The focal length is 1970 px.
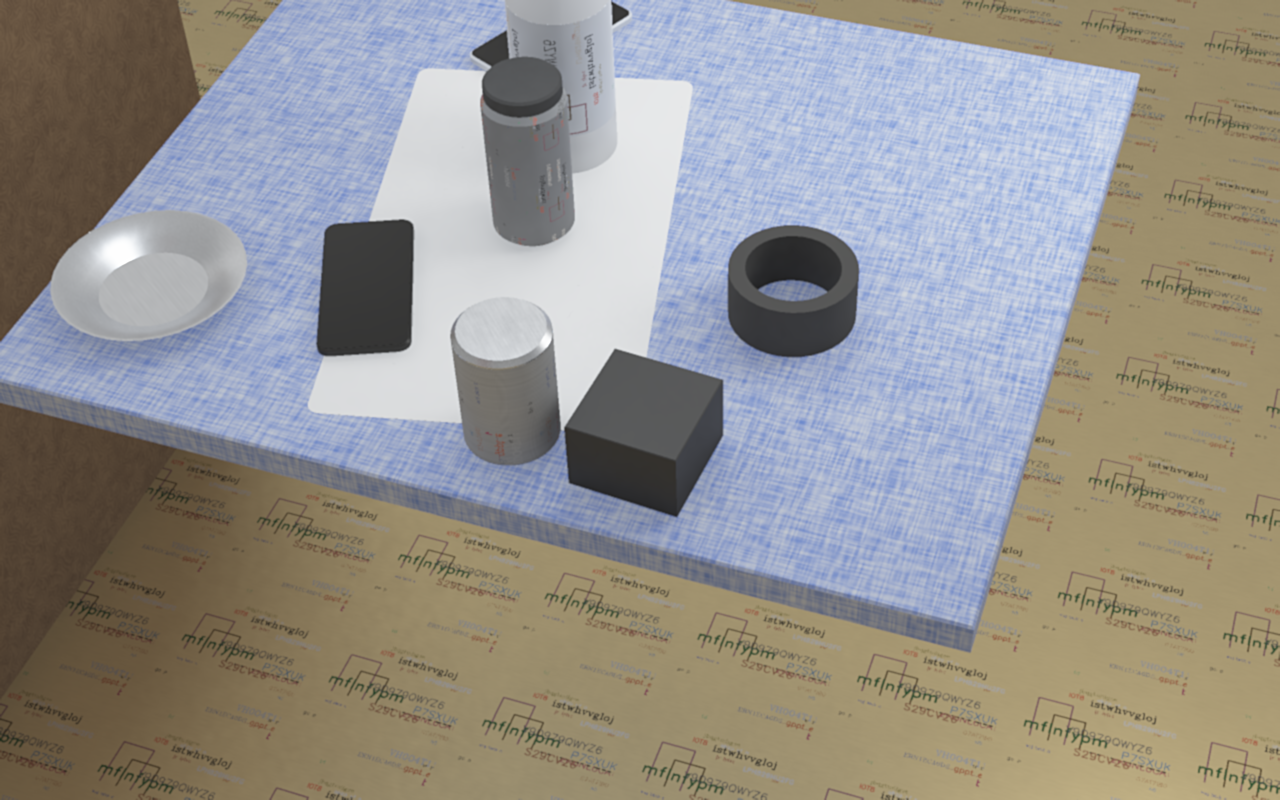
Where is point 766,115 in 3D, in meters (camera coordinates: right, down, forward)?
(0.113, -0.254, 1.760)

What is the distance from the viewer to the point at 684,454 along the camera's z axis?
140.4 cm

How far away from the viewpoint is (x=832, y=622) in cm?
216.6

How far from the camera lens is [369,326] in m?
1.572

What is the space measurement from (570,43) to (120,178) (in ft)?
2.348

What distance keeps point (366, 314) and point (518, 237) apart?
145 mm

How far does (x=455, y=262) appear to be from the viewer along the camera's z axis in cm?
163.4

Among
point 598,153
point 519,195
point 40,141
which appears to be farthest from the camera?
point 40,141

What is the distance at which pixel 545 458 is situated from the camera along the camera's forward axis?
1.478 m

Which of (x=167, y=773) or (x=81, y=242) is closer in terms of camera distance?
(x=81, y=242)

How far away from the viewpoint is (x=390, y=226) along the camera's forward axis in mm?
1656

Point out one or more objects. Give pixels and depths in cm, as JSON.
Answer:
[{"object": "plate", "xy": [148, 275], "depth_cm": 162.9}, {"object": "can", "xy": [506, 380], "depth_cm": 140.4}]

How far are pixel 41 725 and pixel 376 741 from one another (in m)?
0.362

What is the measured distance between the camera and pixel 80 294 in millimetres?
1605

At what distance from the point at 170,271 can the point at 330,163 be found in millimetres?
184

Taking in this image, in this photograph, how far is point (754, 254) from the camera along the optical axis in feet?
5.144

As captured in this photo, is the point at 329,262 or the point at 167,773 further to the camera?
the point at 167,773

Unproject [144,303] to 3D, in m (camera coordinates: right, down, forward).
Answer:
(-0.403, -0.078, 1.605)
